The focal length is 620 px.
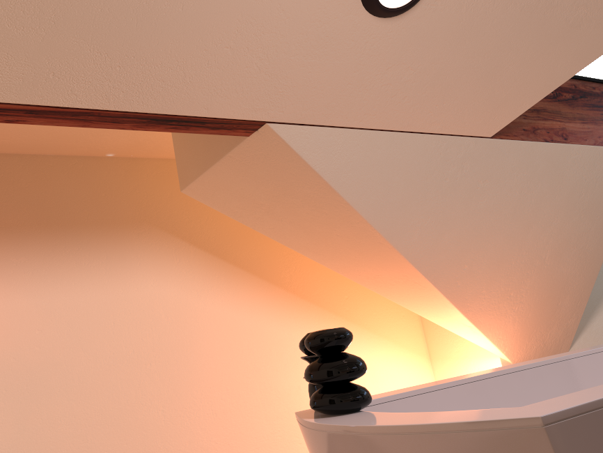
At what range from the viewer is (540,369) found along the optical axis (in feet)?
6.84

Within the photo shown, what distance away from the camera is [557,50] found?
2389 mm

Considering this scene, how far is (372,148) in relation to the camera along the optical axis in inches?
90.7

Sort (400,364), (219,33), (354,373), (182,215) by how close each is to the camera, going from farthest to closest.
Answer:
(400,364)
(182,215)
(219,33)
(354,373)

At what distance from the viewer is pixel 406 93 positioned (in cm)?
221

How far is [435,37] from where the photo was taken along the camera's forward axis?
2.08 meters

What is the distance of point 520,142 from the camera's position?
2731mm

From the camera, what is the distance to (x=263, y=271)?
11.2 feet

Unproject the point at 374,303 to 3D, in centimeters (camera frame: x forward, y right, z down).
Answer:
(375, 45, 47)

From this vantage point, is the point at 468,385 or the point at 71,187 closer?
the point at 468,385

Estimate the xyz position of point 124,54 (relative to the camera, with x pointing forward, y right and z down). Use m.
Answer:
(1.65, -0.47, -0.46)

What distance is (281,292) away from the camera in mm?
3428

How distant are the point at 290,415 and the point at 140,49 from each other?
2210 millimetres

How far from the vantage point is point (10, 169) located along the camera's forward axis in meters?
2.87

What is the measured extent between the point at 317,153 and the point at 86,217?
137 cm

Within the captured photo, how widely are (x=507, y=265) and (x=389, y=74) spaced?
136 centimetres

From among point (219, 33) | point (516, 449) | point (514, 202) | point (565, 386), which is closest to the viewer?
point (516, 449)

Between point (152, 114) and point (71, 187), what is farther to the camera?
point (71, 187)

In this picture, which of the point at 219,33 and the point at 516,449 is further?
the point at 219,33

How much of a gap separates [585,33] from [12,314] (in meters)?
2.62

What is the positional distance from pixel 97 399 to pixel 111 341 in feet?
0.87

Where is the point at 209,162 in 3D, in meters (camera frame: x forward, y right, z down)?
(2.41, -0.36, -0.25)

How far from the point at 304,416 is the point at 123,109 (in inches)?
39.0
